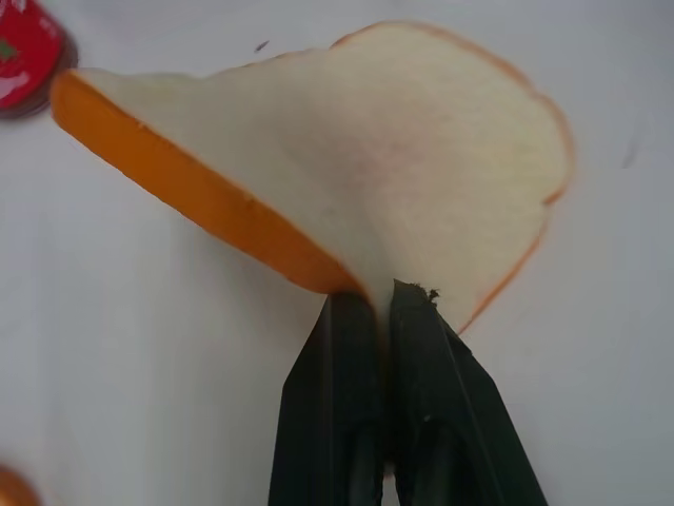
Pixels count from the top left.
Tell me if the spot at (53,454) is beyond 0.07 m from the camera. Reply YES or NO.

YES

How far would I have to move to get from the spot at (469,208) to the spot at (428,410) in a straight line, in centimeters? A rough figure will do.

8 cm

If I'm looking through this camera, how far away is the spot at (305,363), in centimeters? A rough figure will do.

7 cm

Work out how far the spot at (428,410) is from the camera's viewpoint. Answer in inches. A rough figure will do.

2 in

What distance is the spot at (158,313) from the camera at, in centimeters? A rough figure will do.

16 cm

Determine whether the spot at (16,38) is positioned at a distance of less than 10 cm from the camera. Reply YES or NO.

NO

